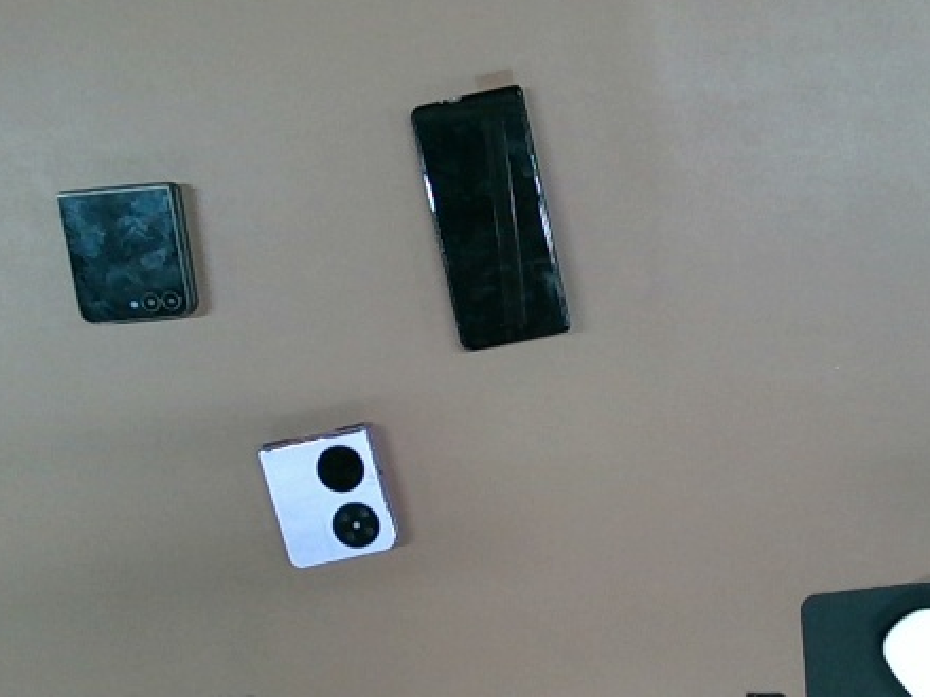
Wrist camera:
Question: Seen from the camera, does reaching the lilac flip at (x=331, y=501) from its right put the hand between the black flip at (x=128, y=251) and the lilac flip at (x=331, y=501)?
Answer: No.

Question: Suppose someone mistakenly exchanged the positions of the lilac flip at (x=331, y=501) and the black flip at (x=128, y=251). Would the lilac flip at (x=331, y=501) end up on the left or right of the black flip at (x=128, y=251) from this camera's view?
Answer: Left.

